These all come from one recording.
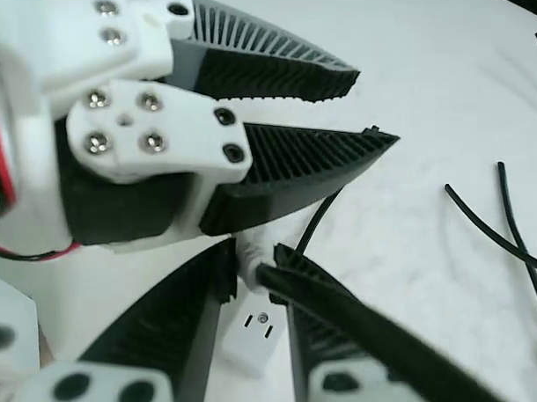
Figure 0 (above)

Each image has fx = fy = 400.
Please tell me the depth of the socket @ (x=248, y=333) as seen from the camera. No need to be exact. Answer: ~213 millimetres
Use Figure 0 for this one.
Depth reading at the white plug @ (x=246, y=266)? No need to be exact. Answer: ~123 millimetres
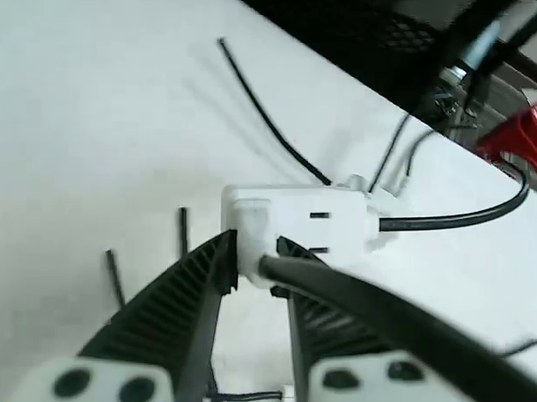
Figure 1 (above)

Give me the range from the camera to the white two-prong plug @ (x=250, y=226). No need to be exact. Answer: ~121 millimetres
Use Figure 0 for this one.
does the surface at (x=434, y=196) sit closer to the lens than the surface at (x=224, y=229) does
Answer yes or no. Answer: No
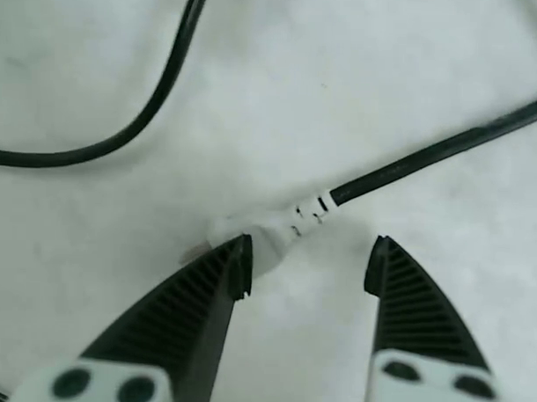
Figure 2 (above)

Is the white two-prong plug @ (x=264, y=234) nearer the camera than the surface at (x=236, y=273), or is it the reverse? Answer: The surface at (x=236, y=273)
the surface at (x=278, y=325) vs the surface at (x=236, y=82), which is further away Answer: The surface at (x=278, y=325)
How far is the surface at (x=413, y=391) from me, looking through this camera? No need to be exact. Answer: ~71 millimetres
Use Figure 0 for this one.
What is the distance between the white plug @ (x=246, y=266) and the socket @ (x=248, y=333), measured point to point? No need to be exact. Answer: ~103 millimetres
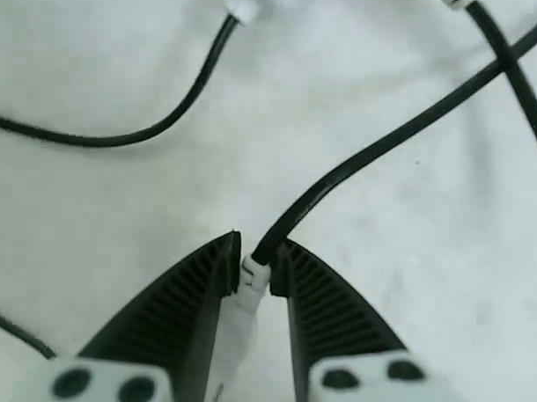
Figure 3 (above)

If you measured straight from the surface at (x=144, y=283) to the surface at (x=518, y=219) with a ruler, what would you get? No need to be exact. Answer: ~154 millimetres
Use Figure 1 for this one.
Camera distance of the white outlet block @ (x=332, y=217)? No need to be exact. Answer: ~146 millimetres
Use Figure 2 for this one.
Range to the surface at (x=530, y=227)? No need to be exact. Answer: ~135 millimetres
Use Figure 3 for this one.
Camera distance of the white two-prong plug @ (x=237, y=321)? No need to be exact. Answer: ~177 millimetres
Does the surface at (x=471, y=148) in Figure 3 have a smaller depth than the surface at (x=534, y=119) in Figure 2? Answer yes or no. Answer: No
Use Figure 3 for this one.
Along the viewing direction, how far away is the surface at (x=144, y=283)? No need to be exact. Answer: ~175 millimetres
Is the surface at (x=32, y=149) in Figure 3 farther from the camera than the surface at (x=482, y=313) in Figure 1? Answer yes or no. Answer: No
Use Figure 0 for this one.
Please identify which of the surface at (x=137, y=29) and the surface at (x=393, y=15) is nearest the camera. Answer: The surface at (x=137, y=29)
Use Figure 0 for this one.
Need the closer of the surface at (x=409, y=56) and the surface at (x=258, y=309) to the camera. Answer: The surface at (x=258, y=309)
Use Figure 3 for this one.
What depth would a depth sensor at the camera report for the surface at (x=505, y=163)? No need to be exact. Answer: ~143 millimetres
